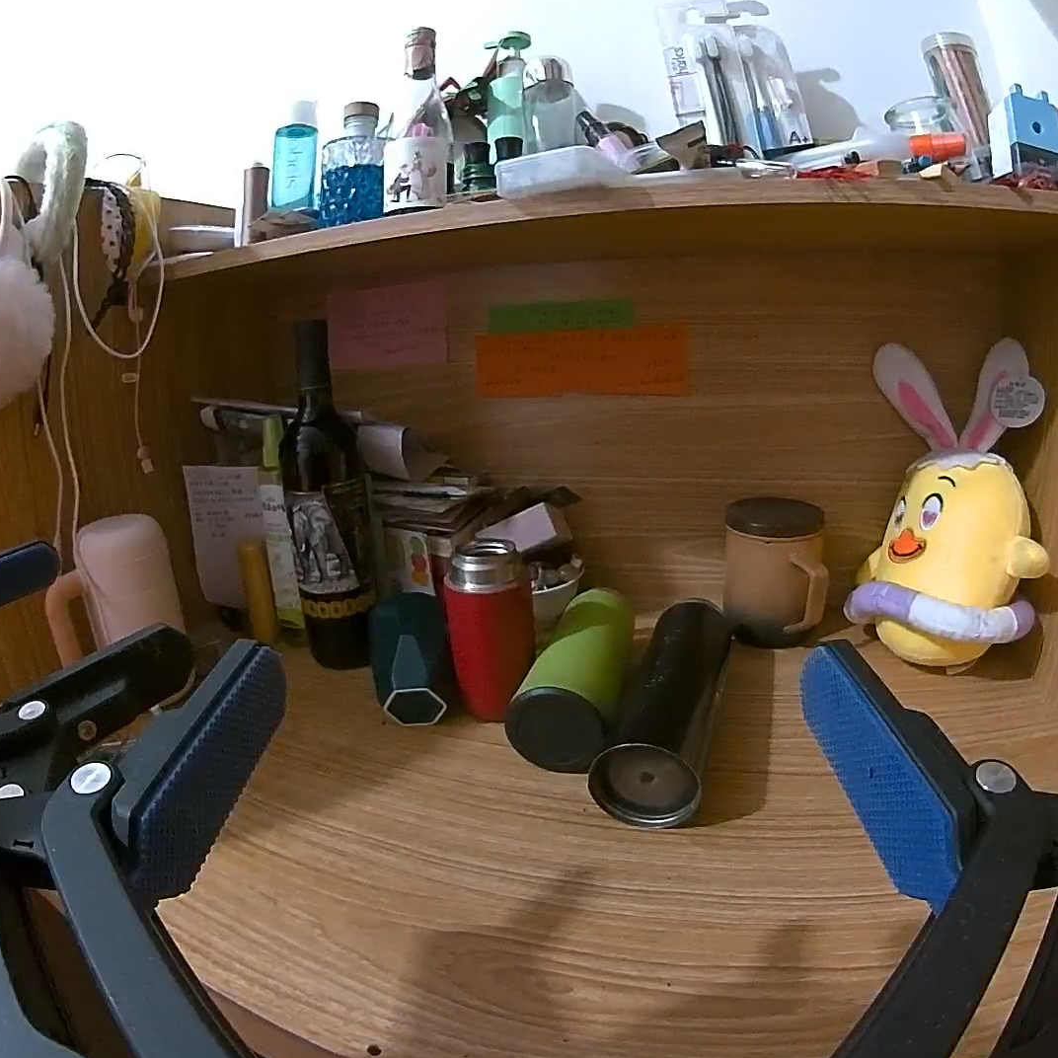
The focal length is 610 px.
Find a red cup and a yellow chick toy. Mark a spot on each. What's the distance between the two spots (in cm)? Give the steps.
Red cup: pixel (485, 588), depth ≈ 39.8 cm
Yellow chick toy: pixel (950, 562), depth ≈ 37.4 cm
Gap across the image ≈ 34.1 cm
Depth gap = 39.8 - 37.4 = 2.4 cm
Straight-line distance = √(gap across the image² + depth gap²) = √(34.1² + 2.4²) = 34.2 cm
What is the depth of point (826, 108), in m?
0.46
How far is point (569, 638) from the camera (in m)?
0.42
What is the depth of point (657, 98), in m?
0.50
